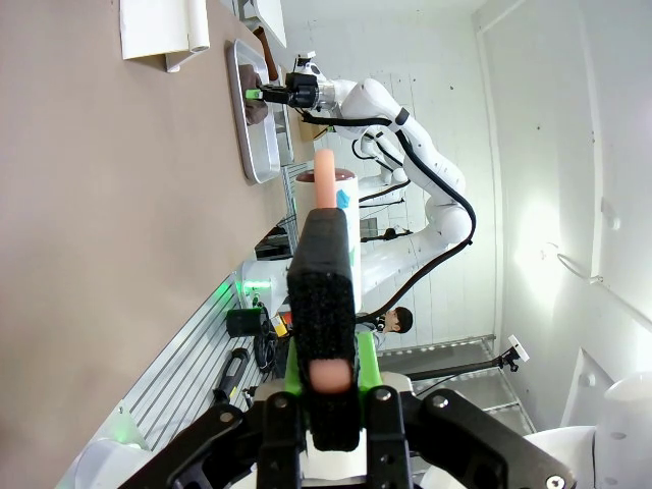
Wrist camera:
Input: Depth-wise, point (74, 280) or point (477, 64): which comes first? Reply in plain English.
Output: Point (74, 280) is closest.
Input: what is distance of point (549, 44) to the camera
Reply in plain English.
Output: Roughly 2.07 m.
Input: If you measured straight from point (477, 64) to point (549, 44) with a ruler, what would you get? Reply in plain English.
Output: Looks like 1.40 m.
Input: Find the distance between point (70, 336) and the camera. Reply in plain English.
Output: Depth: 0.26 m.
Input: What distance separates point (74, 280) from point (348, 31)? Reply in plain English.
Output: Roughly 3.95 m in a straight line.
